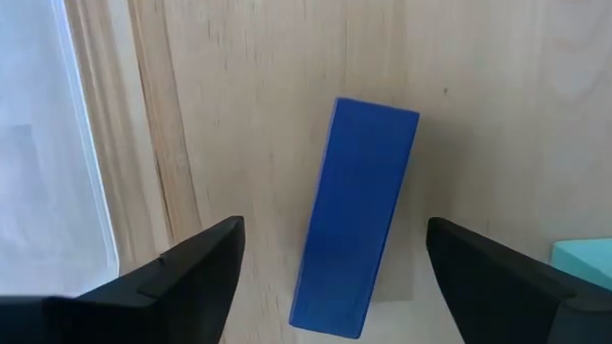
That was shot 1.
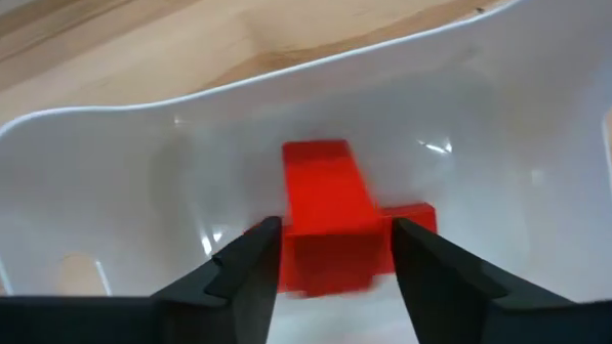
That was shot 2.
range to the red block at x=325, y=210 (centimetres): 10.9
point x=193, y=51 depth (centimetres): 16.1
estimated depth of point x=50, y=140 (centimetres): 9.7
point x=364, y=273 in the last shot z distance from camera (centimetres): 10.3
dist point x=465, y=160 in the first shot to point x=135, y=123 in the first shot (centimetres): 11.3
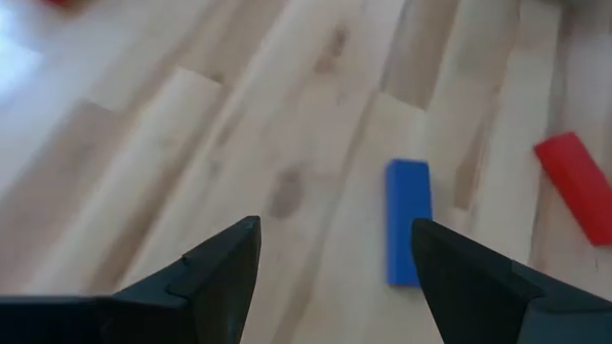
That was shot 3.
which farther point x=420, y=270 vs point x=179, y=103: point x=179, y=103
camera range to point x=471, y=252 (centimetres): 7.9
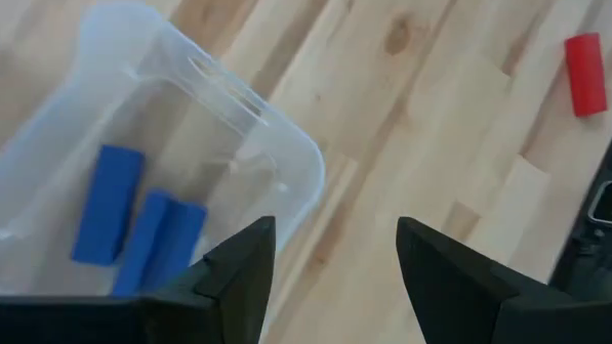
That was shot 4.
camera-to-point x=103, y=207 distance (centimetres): 20.7
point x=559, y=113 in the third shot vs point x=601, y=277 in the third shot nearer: point x=601, y=277 in the third shot
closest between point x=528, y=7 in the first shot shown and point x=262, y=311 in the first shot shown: point x=528, y=7 in the first shot shown
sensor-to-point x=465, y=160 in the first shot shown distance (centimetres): 11.0
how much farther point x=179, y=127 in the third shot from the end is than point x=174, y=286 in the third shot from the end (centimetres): 9.9
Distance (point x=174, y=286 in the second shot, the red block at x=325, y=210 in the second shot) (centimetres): 5.7
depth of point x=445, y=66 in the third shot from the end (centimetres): 16.3
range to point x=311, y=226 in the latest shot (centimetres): 26.2
